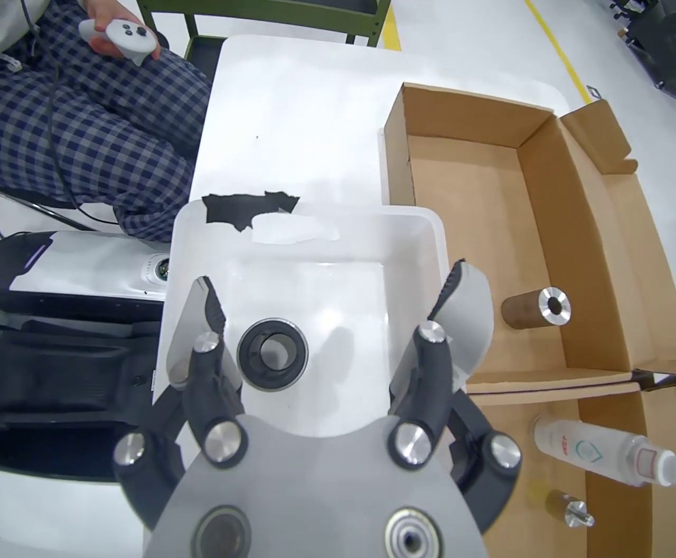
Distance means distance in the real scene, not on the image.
Please compute the straight-line distance between the spot at (457, 156) and the spot at (77, 220). Reply in plain English.
A string stretched from the spot at (457, 156) to the spot at (77, 220) would measure 78.7 cm.
How long would a straight line from the spot at (101, 352) to the spot at (432, 51) be? Reply in plain English.
The spot at (101, 352) and the spot at (432, 51) are 202.0 cm apart.
Ranking the spot at (432, 51) and the spot at (101, 352) by distance from the camera, which comes out farther? Reply in plain English.
For the spot at (432, 51) versus the spot at (101, 352), the deeper object is the spot at (432, 51).
What depth does the camera see the spot at (457, 156) at? Reply in plain English.
Judging by eye, the spot at (457, 156) is 34.2 cm from the camera.
Along the viewing direction, how far away is the spot at (497, 47)? Reply in plain English.
The distance between the lens and the spot at (497, 47) is 153.9 cm.
